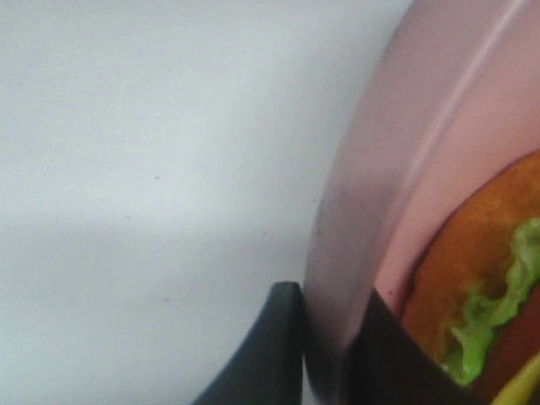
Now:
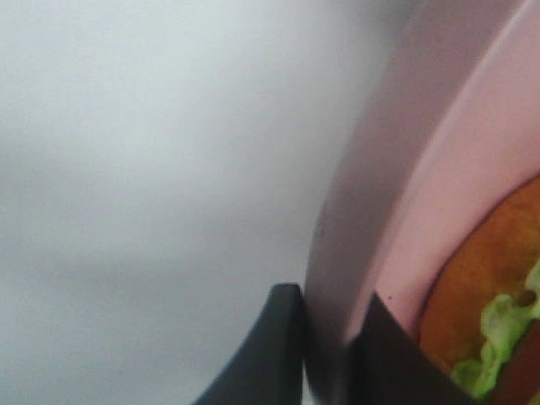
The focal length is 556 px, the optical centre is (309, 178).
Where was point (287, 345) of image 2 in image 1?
on the gripper
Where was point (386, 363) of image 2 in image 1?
on the gripper
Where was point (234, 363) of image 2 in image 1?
on the gripper
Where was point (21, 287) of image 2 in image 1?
out of view
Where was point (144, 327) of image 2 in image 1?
out of view
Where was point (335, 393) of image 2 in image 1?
on the gripper
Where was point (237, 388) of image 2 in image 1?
on the gripper
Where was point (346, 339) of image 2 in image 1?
on the gripper
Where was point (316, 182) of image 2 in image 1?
out of view
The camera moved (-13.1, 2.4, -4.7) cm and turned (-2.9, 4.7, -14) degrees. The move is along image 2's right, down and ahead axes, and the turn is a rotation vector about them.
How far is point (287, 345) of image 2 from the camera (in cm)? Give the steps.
In image 1: it moves with the camera, so can't triangulate
Depth by eye ~ 9.1 cm
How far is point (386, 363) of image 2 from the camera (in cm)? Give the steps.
In image 1: it moves with the camera, so can't triangulate
Depth by eye ~ 8.4 cm
